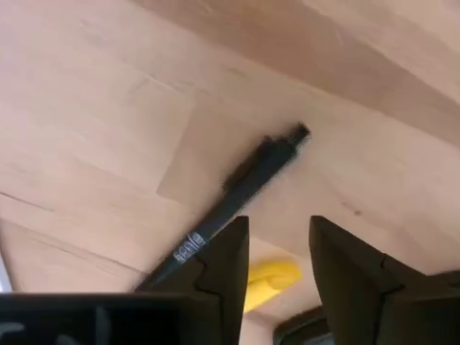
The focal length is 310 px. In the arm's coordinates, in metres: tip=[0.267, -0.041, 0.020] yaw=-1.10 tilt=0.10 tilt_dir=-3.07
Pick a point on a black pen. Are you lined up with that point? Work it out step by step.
Black pen: at (237, 203)
Spot straight below the gripper: (281, 189)
Gap right in the picture ≈ -0.018 m
Gap up in the picture ≈ -0.005 m
Picture right, in the arm's axes = (cos(yaw), sin(yaw)) = (cos(-1.10), sin(-1.10)) = (0.454, -0.891)
Picture up, in the arm's axes = (-sin(yaw), cos(yaw)) = (0.891, 0.454)
Move = gap right × picture right + gap up × picture up = -0.018 × (0.454, -0.891) + (-0.005) × (0.891, 0.454) = (-0.013, 0.014) m
New position = tip + move = (0.267, -0.041) + (-0.013, 0.014) = (0.254, -0.027) m
Distance to move = √((-0.013)² + 0.014²) = 0.019 m
Lined up (within 0.02 m)? 0.019 < 0.02, so yes
